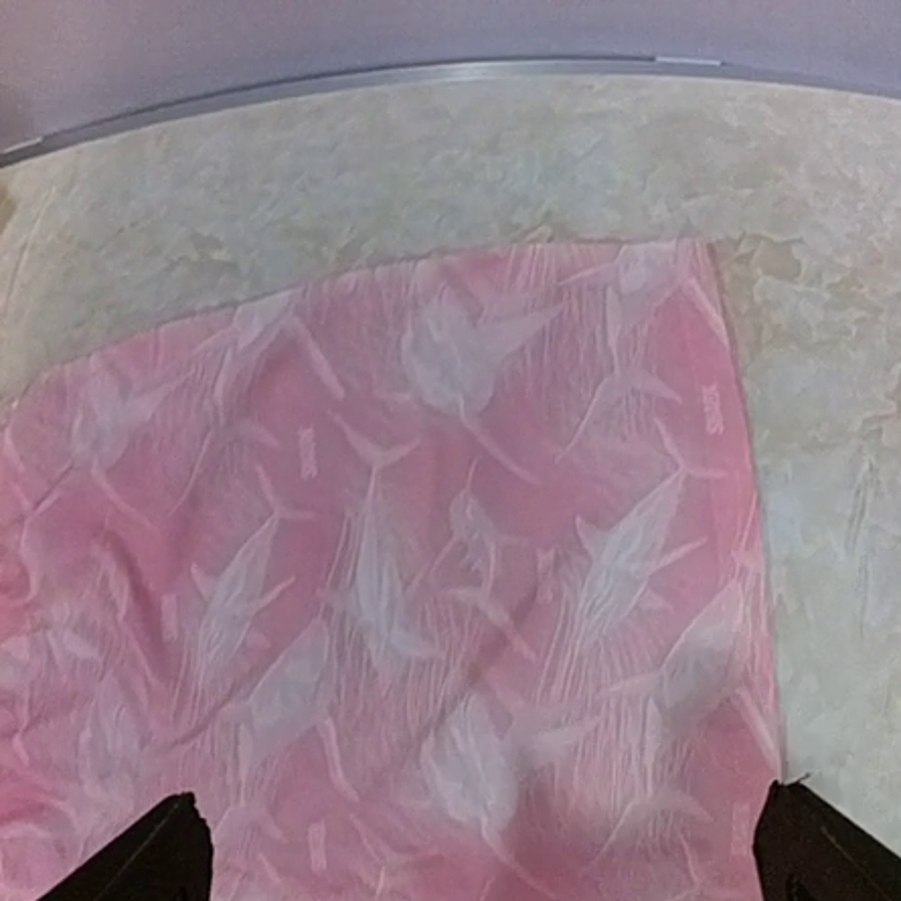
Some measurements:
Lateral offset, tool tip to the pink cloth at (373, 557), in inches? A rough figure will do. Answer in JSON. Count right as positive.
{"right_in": -2}
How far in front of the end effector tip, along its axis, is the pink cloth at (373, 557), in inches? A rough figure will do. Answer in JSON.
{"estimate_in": 9}
